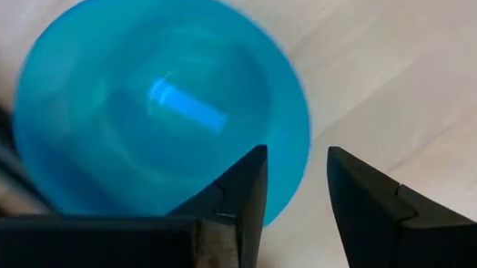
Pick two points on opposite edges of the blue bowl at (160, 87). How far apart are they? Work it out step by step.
True span ~ 15.3 cm
Edges: (16, 94), (307, 109)
Span in the image = sqrt((307 - 16)**2 + (109 - 94)**2) = 291 px
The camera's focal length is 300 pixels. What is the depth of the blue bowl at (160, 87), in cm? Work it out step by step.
Distance = focal length * true span / span in the image = 300 * 15.3 / 291 = 15.8 cm
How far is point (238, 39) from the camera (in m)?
0.153
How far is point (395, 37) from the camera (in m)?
0.157
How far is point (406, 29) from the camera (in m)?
0.156
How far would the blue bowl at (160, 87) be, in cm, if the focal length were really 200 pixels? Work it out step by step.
Distance = focal length * true span / span in the image = 200 * 15.3 / 291 = 10.5 cm
